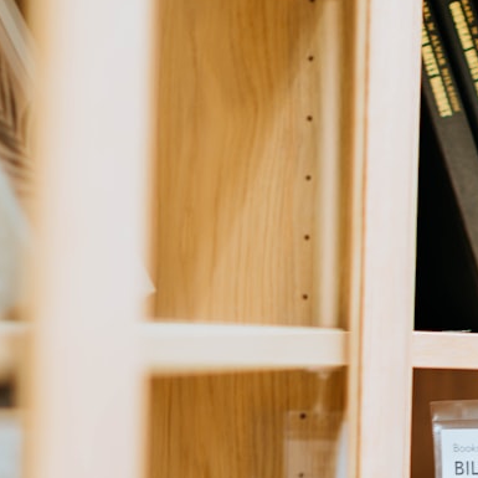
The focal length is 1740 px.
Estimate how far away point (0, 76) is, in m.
0.732
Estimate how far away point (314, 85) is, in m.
0.953
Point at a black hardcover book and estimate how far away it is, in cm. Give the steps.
Pixel: (457, 216)
Endpoints: (425, 3), (477, 330)
Size in the image = √((477 − 425)² + (330 − 3)²) = 331 px
Real size ≈ 19.6 cm
Depth = focal length × real size ÷ size in the image = 1740 × 19.6 ÷ 331 = 103.0 cm
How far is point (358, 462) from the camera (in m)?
0.954
